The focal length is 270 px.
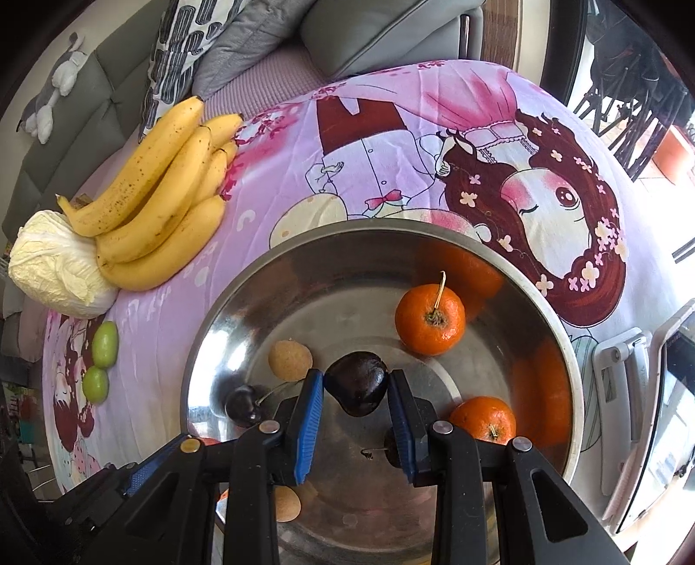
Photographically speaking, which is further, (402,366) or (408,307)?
(402,366)

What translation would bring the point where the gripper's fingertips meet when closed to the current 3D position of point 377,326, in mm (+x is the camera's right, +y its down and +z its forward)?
(14, -24, 32)

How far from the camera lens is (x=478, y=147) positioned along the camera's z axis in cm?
17.6

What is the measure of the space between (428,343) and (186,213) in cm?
23.5

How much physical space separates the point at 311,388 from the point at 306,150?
217 millimetres

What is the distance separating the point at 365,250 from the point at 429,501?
0.519 feet

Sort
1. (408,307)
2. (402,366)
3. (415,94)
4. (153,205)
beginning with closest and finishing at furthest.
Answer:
(408,307), (402,366), (153,205), (415,94)

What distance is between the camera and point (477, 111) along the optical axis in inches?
7.39

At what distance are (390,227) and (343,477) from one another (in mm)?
152

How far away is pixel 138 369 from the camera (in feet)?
0.66

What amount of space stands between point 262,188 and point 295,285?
11.9cm

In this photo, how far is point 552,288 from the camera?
13.4cm

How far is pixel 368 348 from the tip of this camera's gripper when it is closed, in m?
0.03

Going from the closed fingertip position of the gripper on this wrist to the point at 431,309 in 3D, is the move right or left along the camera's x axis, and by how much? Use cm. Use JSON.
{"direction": "right", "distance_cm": 3.7}

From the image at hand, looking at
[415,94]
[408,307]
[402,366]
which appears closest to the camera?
[408,307]

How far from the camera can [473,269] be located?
0.13 m

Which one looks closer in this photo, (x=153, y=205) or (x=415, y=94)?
(x=153, y=205)

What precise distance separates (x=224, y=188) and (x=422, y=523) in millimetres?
336

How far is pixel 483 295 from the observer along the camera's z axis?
0.446 feet

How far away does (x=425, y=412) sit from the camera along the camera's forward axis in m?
0.09

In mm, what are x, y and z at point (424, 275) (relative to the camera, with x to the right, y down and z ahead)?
(42, -18, 152)

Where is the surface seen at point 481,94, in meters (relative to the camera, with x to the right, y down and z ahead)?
(0.138, -0.226, 0.193)

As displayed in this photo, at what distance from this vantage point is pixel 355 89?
240 millimetres

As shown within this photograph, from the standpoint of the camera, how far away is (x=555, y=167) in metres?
0.15

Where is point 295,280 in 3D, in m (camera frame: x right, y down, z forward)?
(-0.035, -0.016, 0.164)

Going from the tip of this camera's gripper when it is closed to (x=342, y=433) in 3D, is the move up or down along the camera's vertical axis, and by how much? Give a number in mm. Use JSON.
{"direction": "down", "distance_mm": 41}

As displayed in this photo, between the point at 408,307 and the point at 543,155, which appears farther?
the point at 543,155
